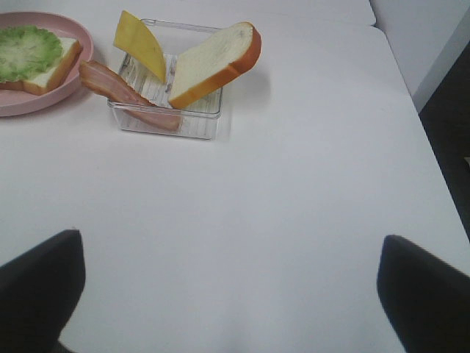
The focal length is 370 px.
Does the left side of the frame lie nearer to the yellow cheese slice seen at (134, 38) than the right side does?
Yes.

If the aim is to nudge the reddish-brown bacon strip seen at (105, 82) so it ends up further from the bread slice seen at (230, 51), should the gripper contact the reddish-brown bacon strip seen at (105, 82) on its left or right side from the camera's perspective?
Right.

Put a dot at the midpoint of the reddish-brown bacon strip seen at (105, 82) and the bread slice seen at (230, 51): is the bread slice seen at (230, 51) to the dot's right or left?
Right.

